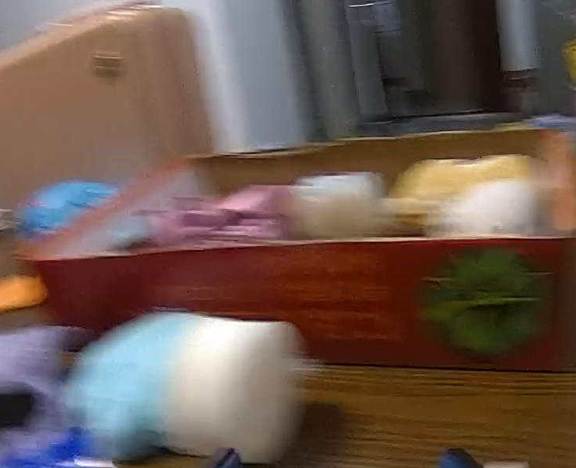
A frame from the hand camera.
**Question:** Estimate the camera's range to pixel x=286, y=399. In inches, please. Leave out the unit.
**Answer:** 10.0

**Question:** Estimate the camera's range to pixel x=67, y=271. In inches, please. Leave out the unit.
**Answer:** 13.5

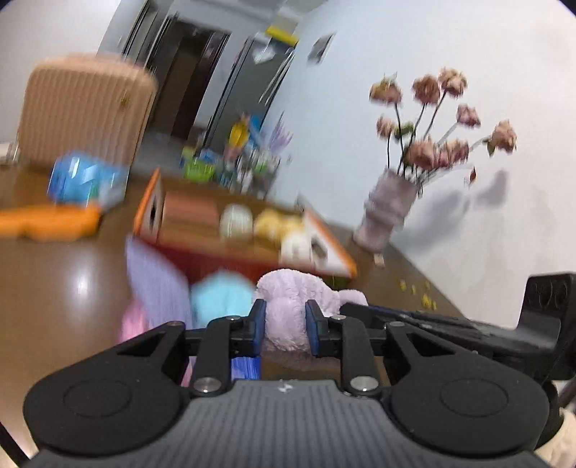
**Question:** Estimate the camera's range to pixel x=270, y=328. In inches, please. Leave out the unit.
**Answer:** 5.4

**Question:** Estimate the camera's range to pixel x=120, y=195. In inches, please. Leave out the unit.
**Answer:** 17.1

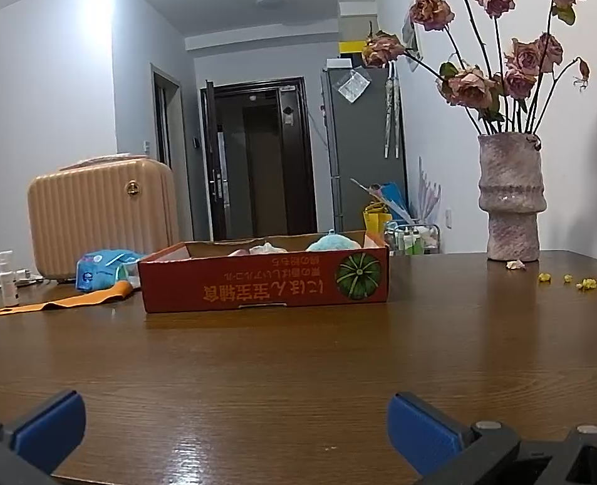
**Question:** Estimate the camera's range to pixel x=204, y=263. In inches, please. Leave out the unit.
**Answer:** 23.0

**Question:** Estimate the camera's range to pixel x=479, y=15. In inches, please. Leave out the unit.
**Answer:** 53.6

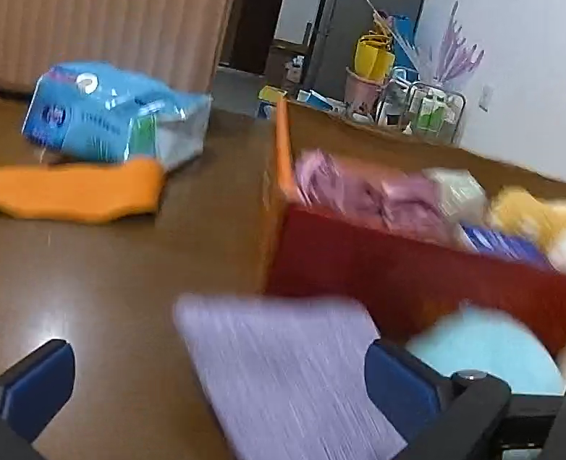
**Question:** Estimate the camera's range to pixel x=277, y=405. In inches, please. Leave out the unit.
**Answer:** 7.7

**Question:** Estimate the camera's range to pixel x=244, y=67. In inches, please. Leave out the unit.
**Answer:** 182.2

